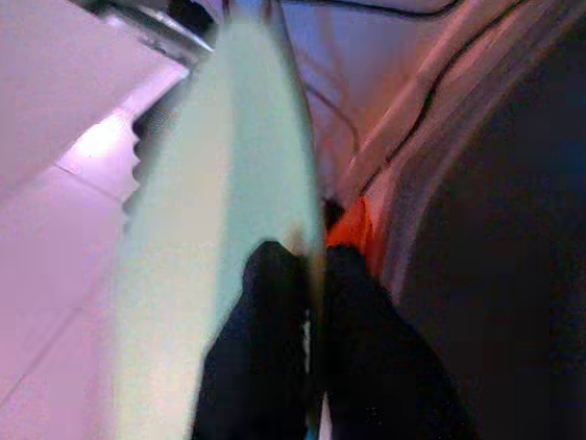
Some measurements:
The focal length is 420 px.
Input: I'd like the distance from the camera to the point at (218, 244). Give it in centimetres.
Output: I'd estimate 16.6 cm.
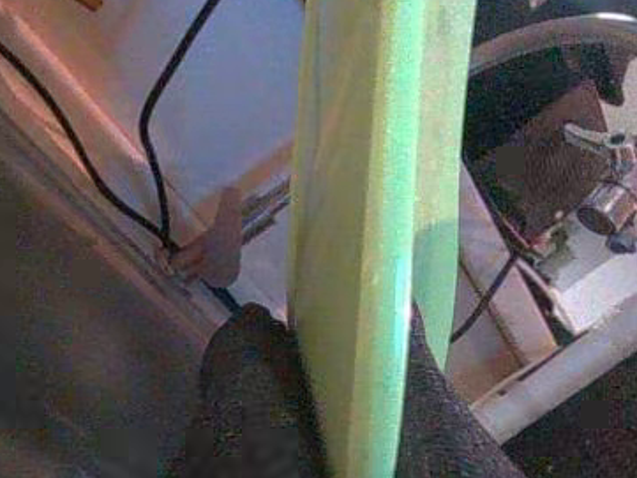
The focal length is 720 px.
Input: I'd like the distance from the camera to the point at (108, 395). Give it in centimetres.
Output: I'd estimate 51.0 cm.
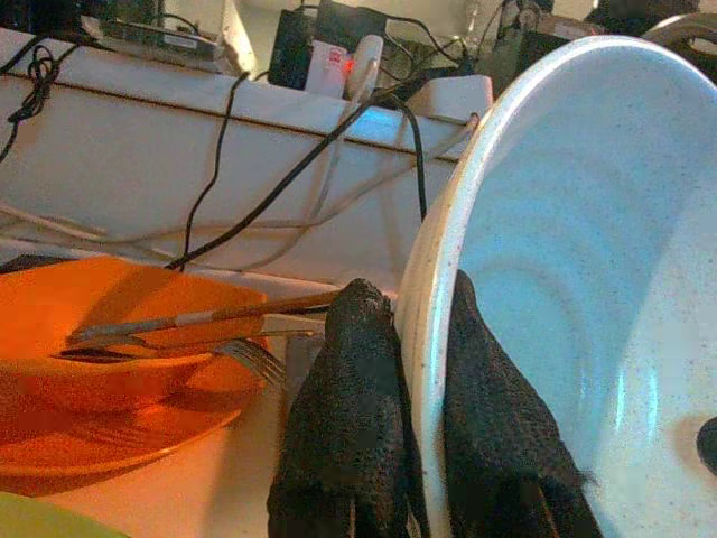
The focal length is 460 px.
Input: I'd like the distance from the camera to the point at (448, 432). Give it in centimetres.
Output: I'd estimate 6.1 cm.
